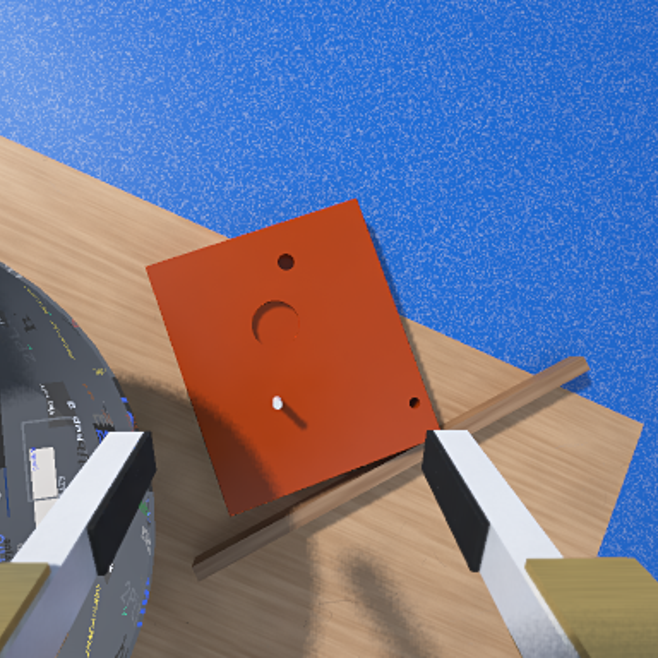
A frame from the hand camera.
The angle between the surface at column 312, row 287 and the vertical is 90°.
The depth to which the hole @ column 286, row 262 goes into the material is 0.8 centimeters.
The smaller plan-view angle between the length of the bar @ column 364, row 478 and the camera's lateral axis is 27°.
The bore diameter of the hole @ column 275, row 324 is 2.5 centimeters.
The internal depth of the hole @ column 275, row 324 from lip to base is 0.3 centimeters.
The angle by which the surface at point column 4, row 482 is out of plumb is 90°.
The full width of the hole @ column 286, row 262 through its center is 0.9 centimeters.
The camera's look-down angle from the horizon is 81°.
